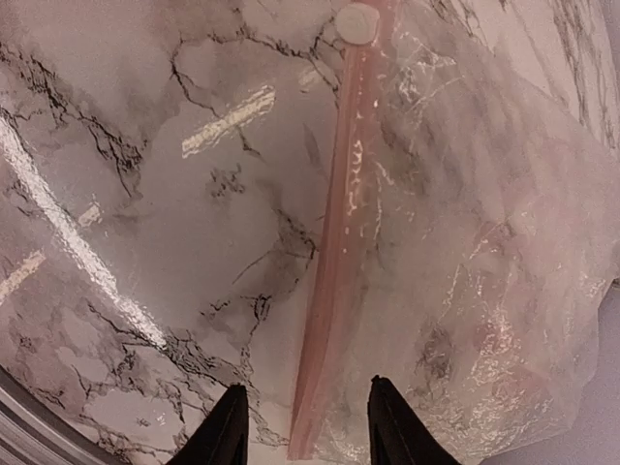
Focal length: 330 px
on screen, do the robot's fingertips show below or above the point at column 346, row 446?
Above.
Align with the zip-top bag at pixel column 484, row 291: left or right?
right
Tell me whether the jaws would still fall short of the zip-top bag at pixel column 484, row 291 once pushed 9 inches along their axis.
No.
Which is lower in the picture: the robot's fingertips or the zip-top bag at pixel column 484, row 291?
The robot's fingertips.
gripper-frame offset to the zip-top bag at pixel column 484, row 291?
Right 5.6 inches, down 2.2 inches, forward 4.9 inches.
